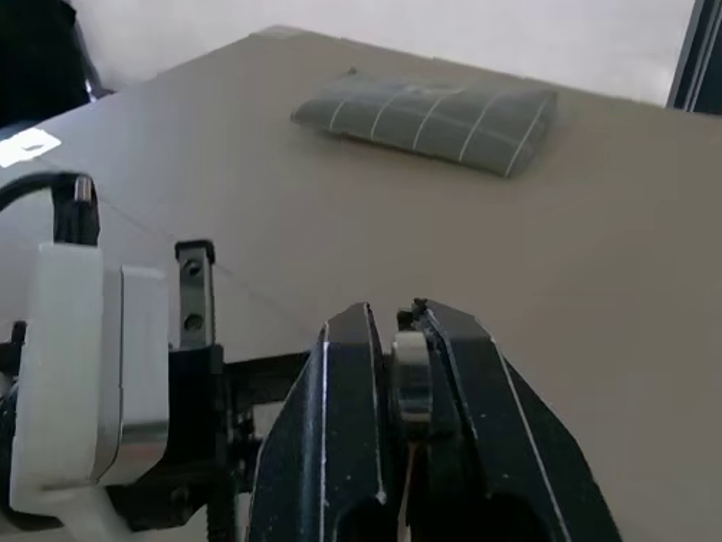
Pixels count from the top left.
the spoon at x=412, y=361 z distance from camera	7.0 centimetres
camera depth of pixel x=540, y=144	49.6 centimetres
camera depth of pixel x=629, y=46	71.0 centimetres
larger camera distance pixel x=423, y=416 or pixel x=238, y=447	pixel x=238, y=447
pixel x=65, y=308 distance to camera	10.9 centimetres
